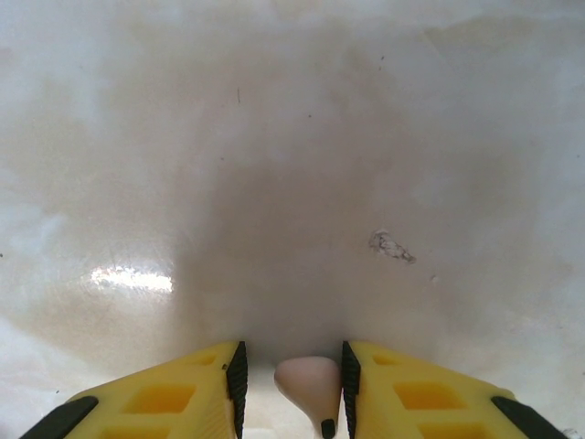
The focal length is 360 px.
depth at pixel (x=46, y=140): 8 cm
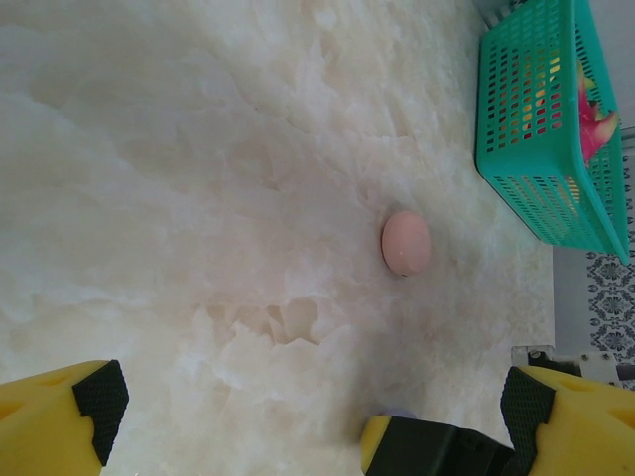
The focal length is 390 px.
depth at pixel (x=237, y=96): 21 cm
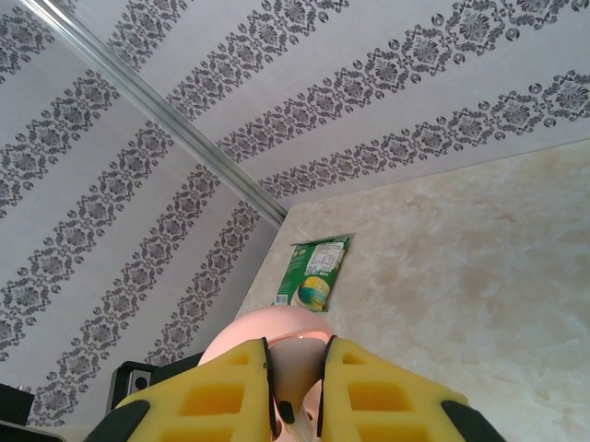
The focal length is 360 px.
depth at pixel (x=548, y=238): 41 cm
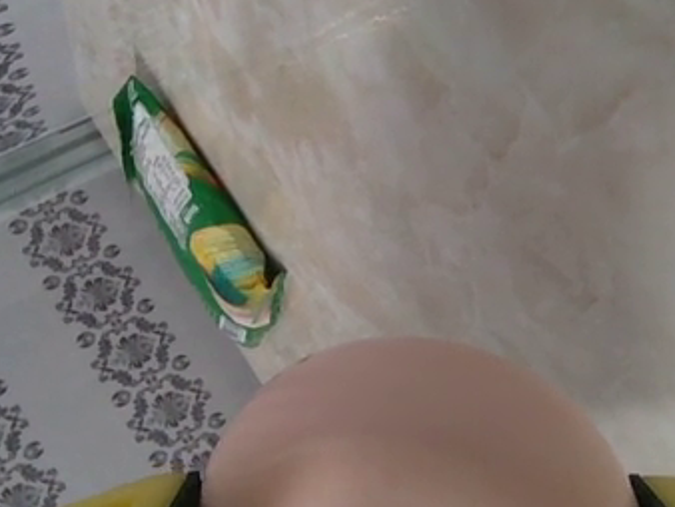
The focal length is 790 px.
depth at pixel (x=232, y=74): 34 cm
